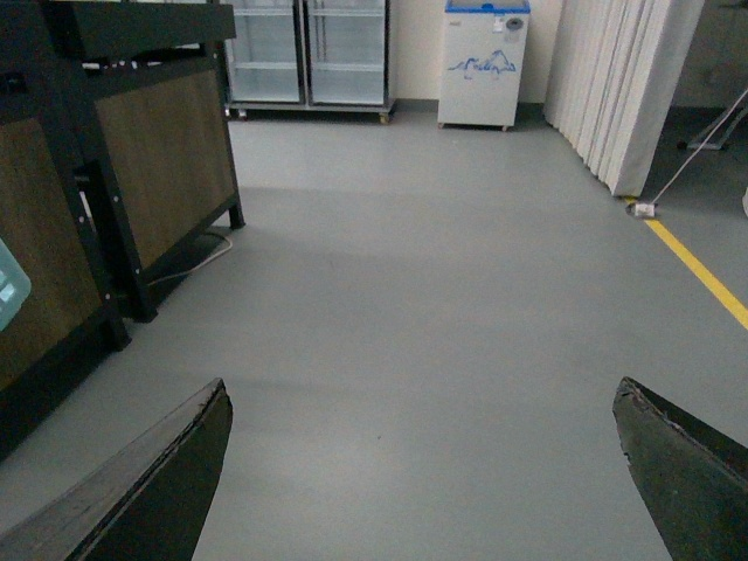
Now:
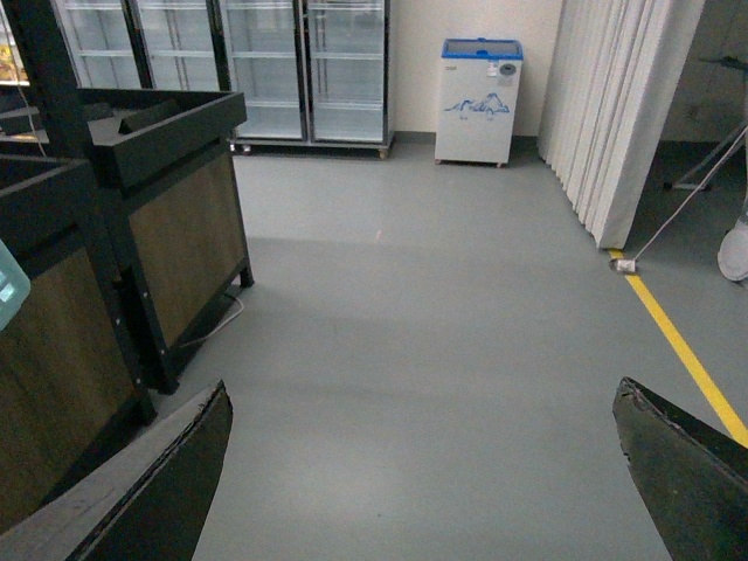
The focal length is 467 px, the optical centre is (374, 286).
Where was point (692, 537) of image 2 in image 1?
on the gripper
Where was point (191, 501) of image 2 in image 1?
on the gripper
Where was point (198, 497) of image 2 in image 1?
on the gripper
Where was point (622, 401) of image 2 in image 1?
on the gripper
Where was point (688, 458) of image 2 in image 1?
on the gripper
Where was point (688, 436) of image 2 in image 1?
on the gripper
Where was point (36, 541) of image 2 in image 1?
on the gripper
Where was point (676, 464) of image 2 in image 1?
on the gripper
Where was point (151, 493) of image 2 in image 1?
on the gripper
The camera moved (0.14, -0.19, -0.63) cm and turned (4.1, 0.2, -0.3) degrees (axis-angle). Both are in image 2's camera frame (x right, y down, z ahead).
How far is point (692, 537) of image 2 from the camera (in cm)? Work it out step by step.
Match in image 1: it moves with the camera, so can't triangulate
Depth ≈ 7.8 cm
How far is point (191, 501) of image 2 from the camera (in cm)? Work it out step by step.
Match in image 1: it moves with the camera, so can't triangulate
Depth ≈ 8.3 cm
